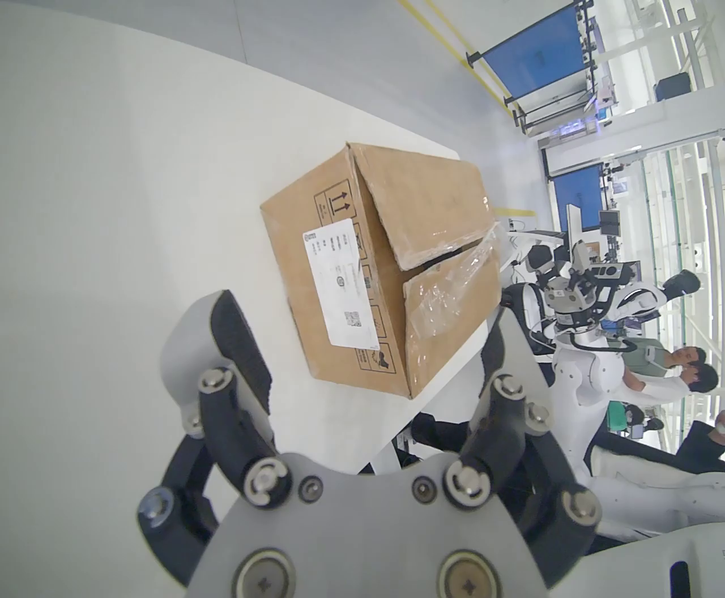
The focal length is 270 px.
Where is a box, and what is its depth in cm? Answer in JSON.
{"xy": [353, 229], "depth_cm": 24.0}
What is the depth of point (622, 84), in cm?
361.8
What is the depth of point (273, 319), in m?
0.34
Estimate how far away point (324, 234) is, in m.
0.26
